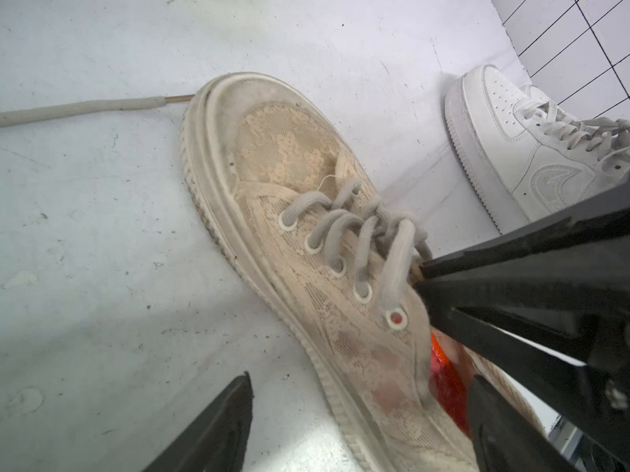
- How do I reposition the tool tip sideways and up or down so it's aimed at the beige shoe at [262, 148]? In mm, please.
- Left: 46 mm, up: 64 mm.
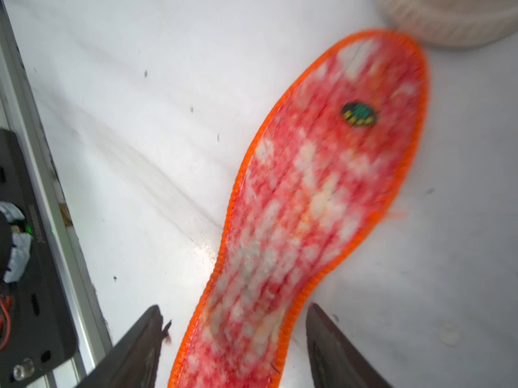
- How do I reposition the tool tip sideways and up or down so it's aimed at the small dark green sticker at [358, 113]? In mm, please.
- Right: 62 mm, up: 73 mm.
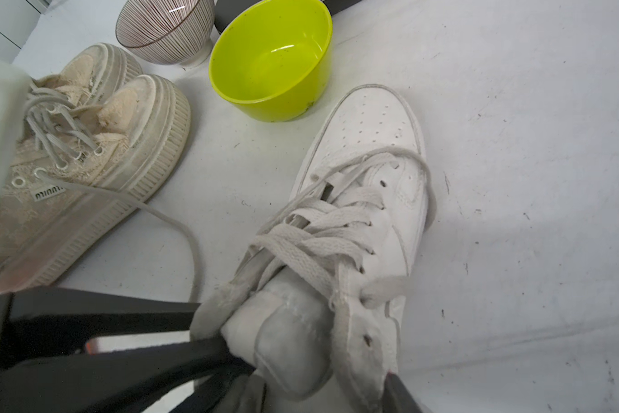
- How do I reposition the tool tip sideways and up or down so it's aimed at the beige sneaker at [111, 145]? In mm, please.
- Left: 188 mm, up: 21 mm.
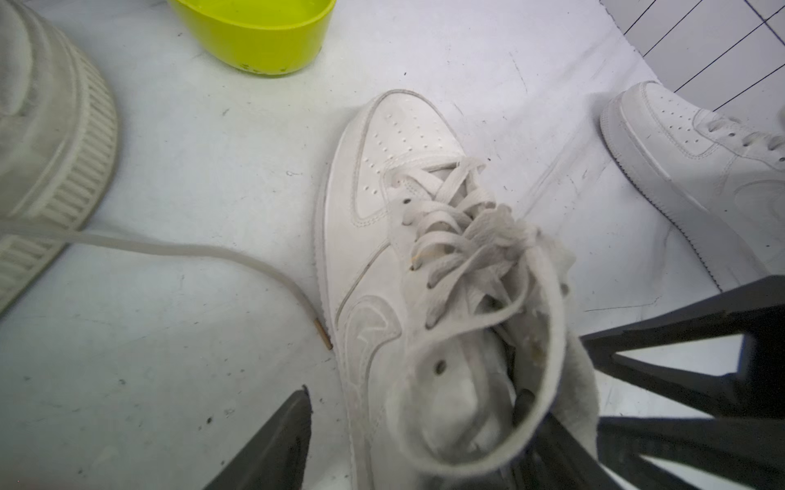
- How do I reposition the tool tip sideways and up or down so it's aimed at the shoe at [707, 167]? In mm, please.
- Right: 283 mm, up: 34 mm.
